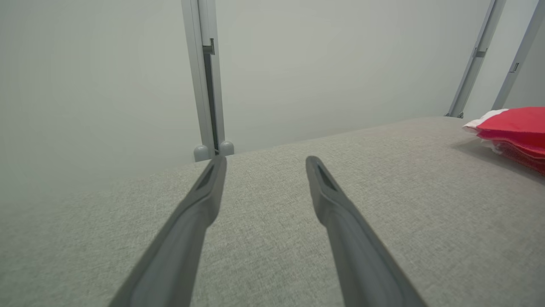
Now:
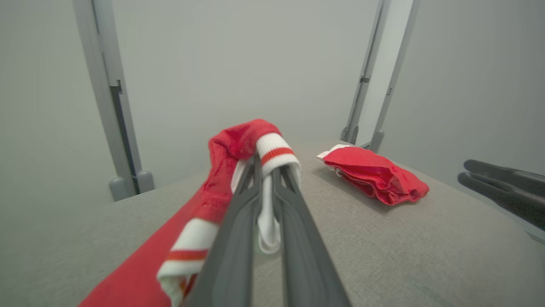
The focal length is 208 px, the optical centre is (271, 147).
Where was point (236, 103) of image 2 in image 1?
[326, 73]
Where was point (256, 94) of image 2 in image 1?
[348, 62]
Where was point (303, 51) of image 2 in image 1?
[408, 11]
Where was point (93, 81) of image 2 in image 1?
[188, 38]
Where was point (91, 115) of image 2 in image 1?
[183, 75]
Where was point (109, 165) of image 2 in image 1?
[196, 131]
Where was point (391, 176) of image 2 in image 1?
out of view
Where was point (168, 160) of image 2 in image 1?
[250, 132]
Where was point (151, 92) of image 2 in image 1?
[242, 53]
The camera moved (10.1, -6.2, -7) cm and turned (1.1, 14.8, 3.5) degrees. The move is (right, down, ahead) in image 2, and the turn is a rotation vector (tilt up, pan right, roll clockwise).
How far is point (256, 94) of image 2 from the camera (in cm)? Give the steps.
In image 1: (348, 62)
Lens distortion: small
Without the rotation = (348, 62) rotated by (-1.1, -14.8, -3.5) degrees = (286, 68)
Parallax in x = 286 - 256 = 30 px
Pixels from centre = 286 - 271 = 15 px
Depth = (focal length * move right - pixels from centre * move ahead) / parallax = (208 * 10.1 - 15 * (-7)) / 30 = (2100.8 - (-105)) / 30 = 2205.8 / 30 = 73.5 cm
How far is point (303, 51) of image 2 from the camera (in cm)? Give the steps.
In image 1: (408, 11)
Lens distortion: too large to triangulate
Depth ~ 76.8 cm
